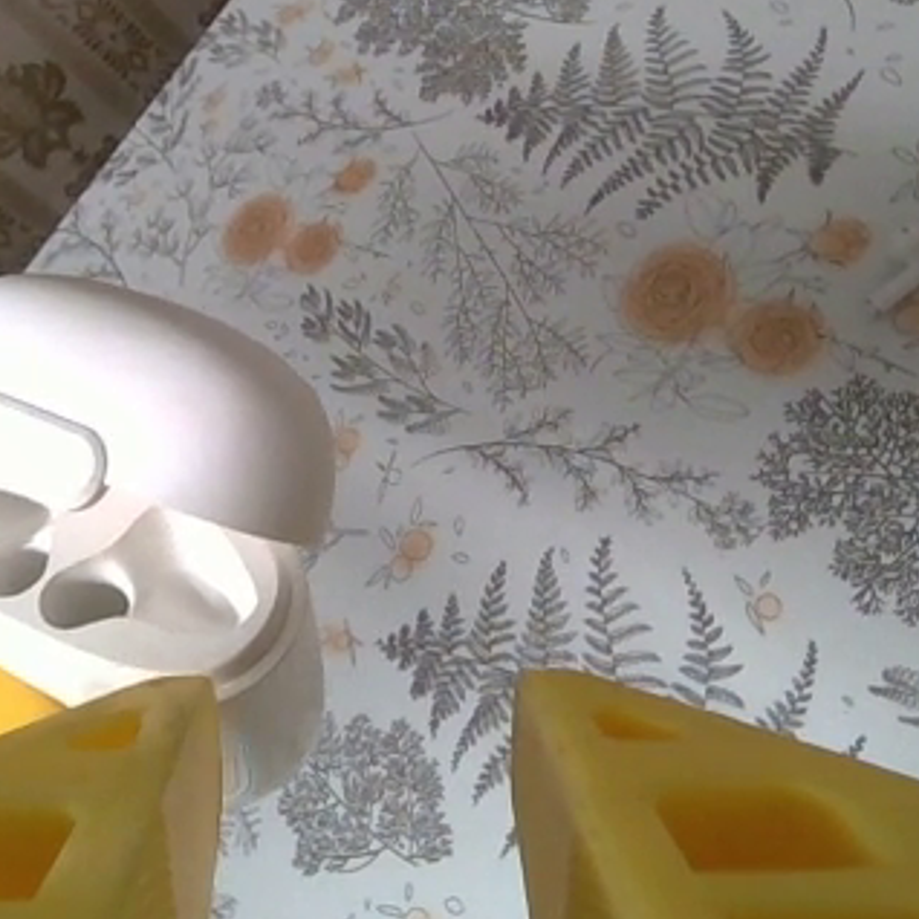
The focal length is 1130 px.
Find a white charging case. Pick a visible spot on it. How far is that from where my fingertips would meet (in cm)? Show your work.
Where the fingertips would meet: pixel (366, 723), depth ≈ 9.3 cm
White charging case: pixel (122, 498), depth ≈ 10.0 cm
Ahead = object depth - fingertip depth = 10.0 - 9.3 = 0.7 cm
Right of the fingertips ≈ -2.2 cm
Down from the fingertips ≈ -1.7 cm
Total distance = √(ahead² + right² + down²) = √(0.7² + (-2.2)² + (-1.7)²) = 2.9 cm
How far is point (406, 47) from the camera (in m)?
0.554
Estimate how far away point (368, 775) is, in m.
0.376
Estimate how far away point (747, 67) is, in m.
0.437
